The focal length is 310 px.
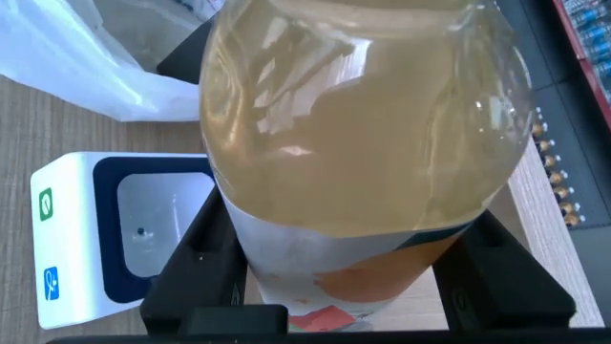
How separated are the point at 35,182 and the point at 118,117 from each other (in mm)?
72

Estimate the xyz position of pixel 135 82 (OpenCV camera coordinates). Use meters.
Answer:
(-0.124, -0.064, 0.228)

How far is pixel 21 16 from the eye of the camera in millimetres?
180

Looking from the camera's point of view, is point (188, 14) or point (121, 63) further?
point (188, 14)

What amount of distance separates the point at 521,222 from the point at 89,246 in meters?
0.290

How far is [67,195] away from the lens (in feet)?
0.668

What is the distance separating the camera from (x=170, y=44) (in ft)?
1.057

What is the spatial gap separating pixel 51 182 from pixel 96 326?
0.333ft

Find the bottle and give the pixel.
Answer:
[368, 143]

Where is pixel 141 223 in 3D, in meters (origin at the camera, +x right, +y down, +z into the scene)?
(-0.120, 0.040, 0.231)

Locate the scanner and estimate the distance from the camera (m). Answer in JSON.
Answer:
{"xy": [125, 239], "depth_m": 0.221}

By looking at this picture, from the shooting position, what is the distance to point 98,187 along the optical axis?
214 millimetres

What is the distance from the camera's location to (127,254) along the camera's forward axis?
0.720 feet

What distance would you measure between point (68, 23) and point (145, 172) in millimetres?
107

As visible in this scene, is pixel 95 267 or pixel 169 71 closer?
pixel 95 267

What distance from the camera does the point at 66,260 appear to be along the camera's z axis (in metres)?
0.199

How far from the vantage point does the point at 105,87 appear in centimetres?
22.5

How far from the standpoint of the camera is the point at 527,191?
0.213 meters

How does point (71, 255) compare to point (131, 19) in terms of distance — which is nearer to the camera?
point (71, 255)
